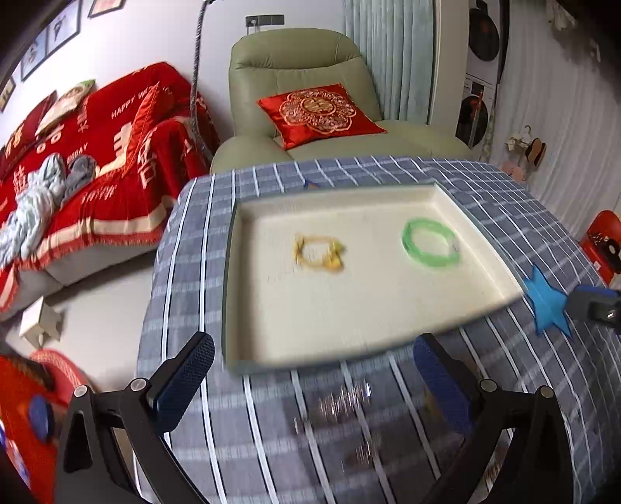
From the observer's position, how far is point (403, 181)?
14.91 inches

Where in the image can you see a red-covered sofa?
(97, 154)

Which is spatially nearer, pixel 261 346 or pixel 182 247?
pixel 261 346

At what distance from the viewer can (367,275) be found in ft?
0.767

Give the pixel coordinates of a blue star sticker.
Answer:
(547, 304)

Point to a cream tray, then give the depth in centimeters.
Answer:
(349, 310), 20.8 centimeters

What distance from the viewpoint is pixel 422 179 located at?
0.386m

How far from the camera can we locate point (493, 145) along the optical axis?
1650 millimetres

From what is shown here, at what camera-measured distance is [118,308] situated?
2.733 feet

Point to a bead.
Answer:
(318,254)

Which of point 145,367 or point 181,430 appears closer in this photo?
point 181,430

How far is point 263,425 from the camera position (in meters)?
0.145

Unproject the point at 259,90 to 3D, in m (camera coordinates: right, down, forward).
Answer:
(-0.250, -0.816, 0.880)

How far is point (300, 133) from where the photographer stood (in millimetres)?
769

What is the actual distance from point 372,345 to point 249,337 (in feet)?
0.338

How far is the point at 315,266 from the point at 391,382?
0.134 meters

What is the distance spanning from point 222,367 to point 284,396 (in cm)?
5.8

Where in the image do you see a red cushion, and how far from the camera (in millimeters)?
(318, 113), 790 millimeters

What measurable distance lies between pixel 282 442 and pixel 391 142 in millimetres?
885

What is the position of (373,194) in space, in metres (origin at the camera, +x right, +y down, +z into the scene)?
(0.081, -0.096, 0.306)

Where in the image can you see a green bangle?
(431, 242)

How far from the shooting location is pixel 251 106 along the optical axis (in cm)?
89.2

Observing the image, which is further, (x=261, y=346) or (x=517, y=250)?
(x=517, y=250)
